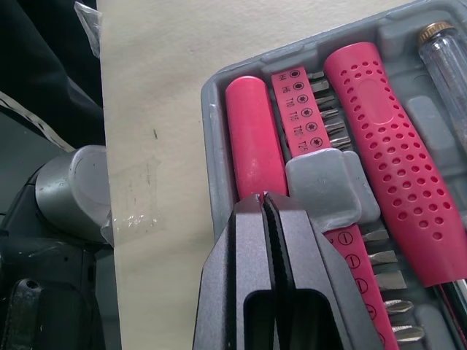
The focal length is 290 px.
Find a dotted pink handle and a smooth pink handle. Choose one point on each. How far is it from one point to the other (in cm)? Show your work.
Dotted pink handle: pixel (387, 146), depth ≈ 10.6 cm
Smooth pink handle: pixel (252, 138), depth ≈ 12.1 cm
Gap in the image plane ≈ 4.9 cm
Depth gap = 12.1 - 10.6 = 1.5 cm
Distance = √(gap in the image plane² + depth gap²) = √(4.9² + 1.5²) = 5.1 cm
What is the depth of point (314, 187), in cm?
10.7
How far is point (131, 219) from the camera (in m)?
0.15
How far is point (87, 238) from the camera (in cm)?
26.2
